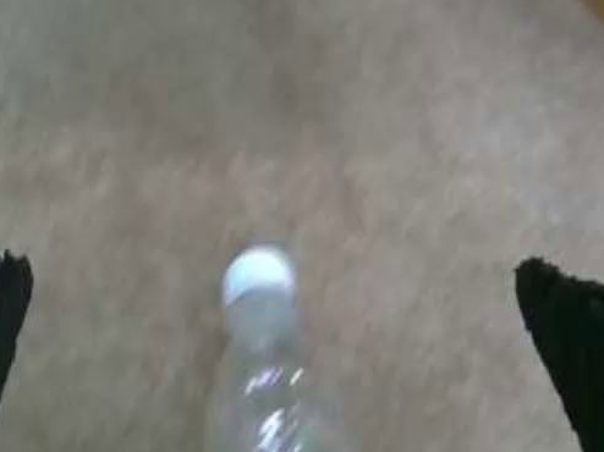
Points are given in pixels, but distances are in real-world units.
- What's the spatial distance between the spot at (16,49) and the spot at (115,386)?
- 182 millimetres
- Tell me how far into the scene the spot at (174,249) sits, measured from the camera.
- 296 millimetres
- I'm trying to tell which is farther from the camera, the spot at (455,365) or the spot at (115,386).
- The spot at (455,365)
